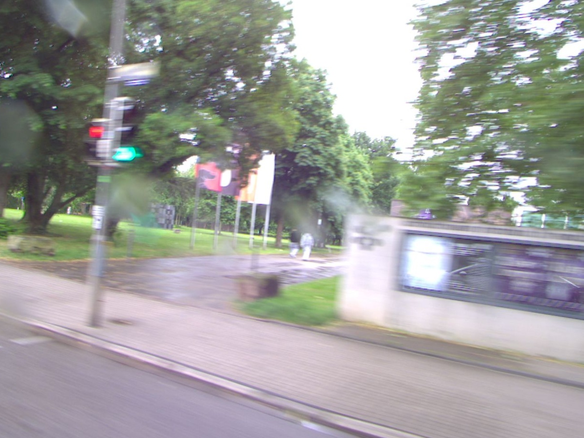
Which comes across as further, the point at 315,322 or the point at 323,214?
the point at 323,214

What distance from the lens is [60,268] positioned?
1158cm

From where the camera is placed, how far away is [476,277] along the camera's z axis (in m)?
7.71

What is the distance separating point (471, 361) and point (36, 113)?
1534cm

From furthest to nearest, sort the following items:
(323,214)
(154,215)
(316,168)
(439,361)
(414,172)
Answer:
(154,215), (323,214), (316,168), (414,172), (439,361)

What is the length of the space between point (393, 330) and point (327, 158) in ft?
99.2

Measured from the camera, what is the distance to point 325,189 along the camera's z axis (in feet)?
115

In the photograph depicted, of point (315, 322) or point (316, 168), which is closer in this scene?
point (315, 322)

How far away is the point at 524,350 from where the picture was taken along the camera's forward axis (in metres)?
7.24

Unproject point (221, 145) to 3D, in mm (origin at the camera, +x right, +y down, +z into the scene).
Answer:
(-2217, -2224, 14841)

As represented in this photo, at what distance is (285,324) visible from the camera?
779cm

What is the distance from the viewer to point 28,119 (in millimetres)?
14631

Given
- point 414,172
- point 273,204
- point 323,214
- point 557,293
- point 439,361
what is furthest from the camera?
point 323,214

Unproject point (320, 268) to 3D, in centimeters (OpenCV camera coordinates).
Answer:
(135, 231, 2293)

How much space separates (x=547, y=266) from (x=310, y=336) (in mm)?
3592

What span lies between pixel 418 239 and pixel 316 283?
7.24 metres

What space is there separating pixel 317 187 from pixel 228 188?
40.5 feet

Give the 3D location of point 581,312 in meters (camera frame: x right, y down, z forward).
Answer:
(4.07, 1.29, 7.08)

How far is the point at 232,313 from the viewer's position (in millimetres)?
8528

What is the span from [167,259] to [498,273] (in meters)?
12.2

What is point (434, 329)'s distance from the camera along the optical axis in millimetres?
7810

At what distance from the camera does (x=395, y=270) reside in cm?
814

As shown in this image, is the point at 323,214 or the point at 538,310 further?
the point at 323,214
